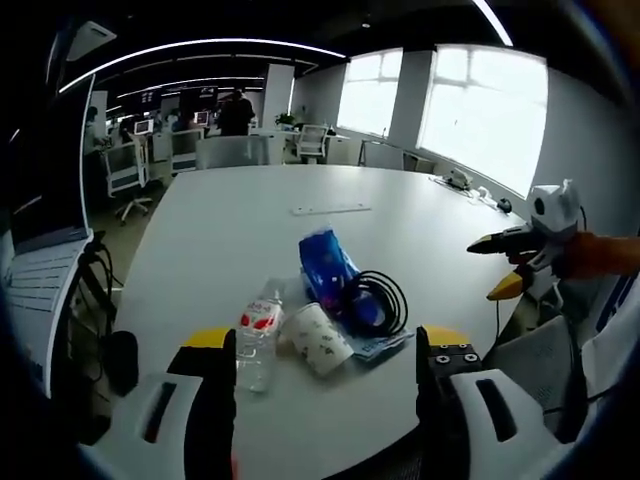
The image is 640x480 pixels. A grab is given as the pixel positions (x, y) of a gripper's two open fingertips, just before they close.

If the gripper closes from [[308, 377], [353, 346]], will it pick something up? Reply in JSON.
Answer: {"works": true}

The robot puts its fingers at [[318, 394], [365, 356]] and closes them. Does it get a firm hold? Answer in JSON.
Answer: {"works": false, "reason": "slips"}

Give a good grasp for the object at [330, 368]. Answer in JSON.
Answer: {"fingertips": [[294, 358], [339, 328]]}

